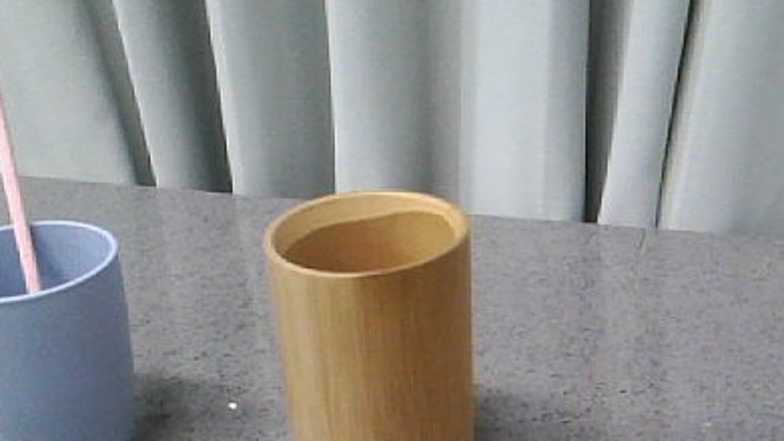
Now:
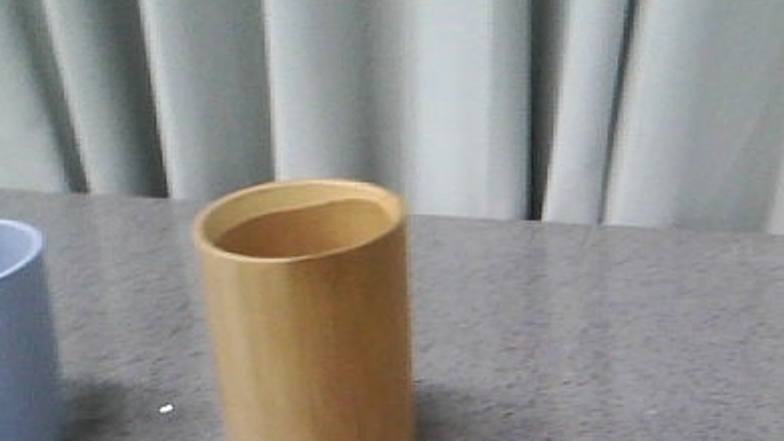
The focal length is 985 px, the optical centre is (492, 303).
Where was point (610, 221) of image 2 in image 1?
[667, 225]
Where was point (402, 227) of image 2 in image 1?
[465, 243]
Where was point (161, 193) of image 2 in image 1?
[224, 187]
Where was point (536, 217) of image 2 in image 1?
[592, 219]
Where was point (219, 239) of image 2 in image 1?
[287, 250]
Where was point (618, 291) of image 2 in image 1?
[675, 298]
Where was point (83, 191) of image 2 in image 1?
[148, 184]
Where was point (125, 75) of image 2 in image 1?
[191, 70]
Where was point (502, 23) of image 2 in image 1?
[564, 26]
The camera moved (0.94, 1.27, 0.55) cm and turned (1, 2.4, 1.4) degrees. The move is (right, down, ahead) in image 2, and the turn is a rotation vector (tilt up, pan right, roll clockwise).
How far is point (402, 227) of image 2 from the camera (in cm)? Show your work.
In image 1: (465, 243)
Lens distortion: small
Corrected for the turn = (465, 243) rotated by (-1, -2.4, -1.4) degrees = (422, 261)
Parallax in y = 261 - 227 = 34 px
Pixels from centre = 261 - 303 = -42 px
Depth = (focal length * move down - pixels from centre * move ahead) / parallax = (985 * 1.27 - (-42) * 0.55) / 34 = (1250.95 - (-23.1)) / 34 = 1274.05 / 34 = 37.5 cm
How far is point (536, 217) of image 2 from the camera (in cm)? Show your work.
In image 1: (592, 219)
Lens distortion: small
Corrected for the turn = (592, 219) rotated by (-1, -2.4, -1.4) degrees = (549, 235)
Parallax in y = 235 - 217 = 18 px
Pixels from centre = 235 - 303 = -68 px
Depth = (focal length * move down - pixels from centre * move ahead) / parallax = (985 * 1.27 - (-68) * 0.55) / 18 = (1250.95 - (-37.4)) / 18 = 1288.35 / 18 = 71.6 cm
